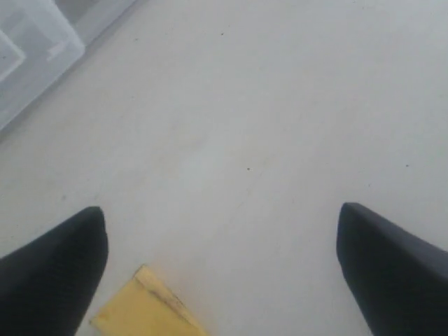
Am I, at my fingertips, closer than 9 inches to the yellow sponge at [147, 312]?
a. Yes
b. No
a. Yes

